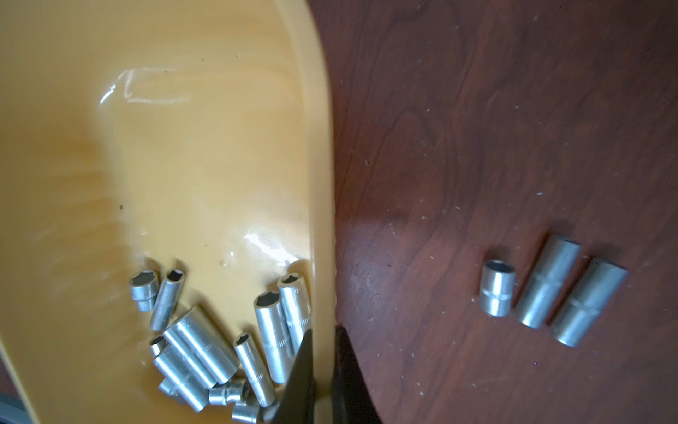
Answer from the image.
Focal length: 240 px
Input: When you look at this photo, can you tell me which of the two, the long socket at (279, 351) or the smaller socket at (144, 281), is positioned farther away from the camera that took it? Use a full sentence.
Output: Between the long socket at (279, 351) and the smaller socket at (144, 281), the more distant from the lens is the smaller socket.
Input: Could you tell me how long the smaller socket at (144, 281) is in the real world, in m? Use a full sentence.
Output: At full length, the smaller socket at (144, 281) measures close to 0.028m.
